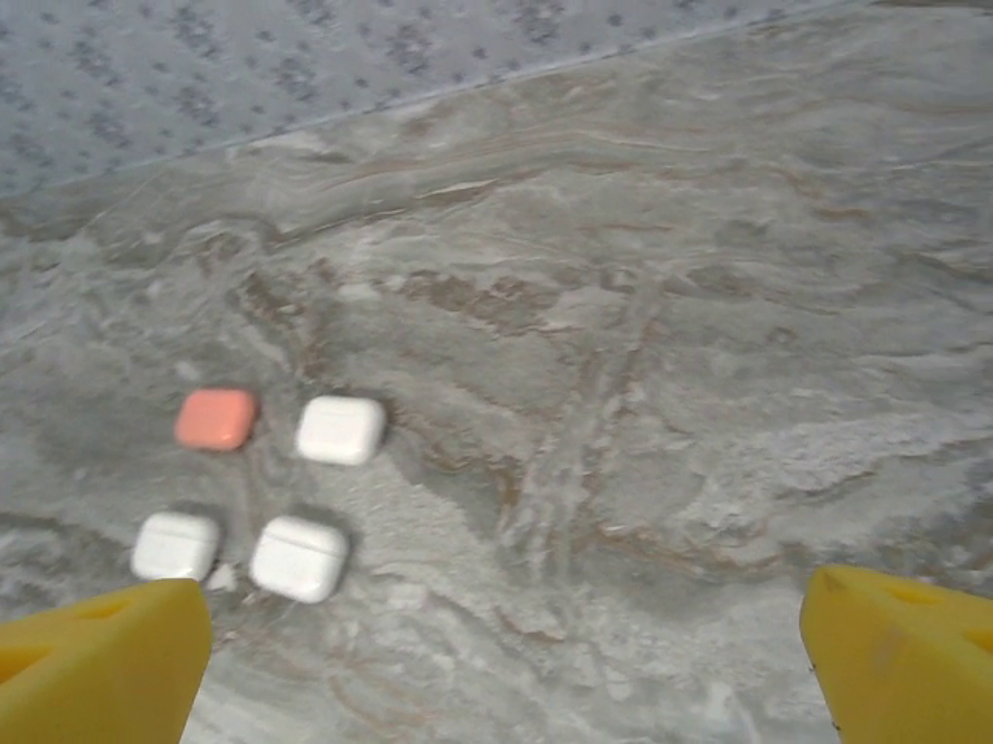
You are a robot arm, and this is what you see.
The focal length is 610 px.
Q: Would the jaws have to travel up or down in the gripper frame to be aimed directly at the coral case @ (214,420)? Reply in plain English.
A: Move down.
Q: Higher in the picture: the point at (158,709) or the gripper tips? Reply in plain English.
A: In the picture, the gripper tips appear higher than the point at (158,709).
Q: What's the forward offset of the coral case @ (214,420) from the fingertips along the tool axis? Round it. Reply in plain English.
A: About 30cm.
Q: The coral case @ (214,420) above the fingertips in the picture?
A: Yes.
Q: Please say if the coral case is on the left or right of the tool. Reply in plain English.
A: left
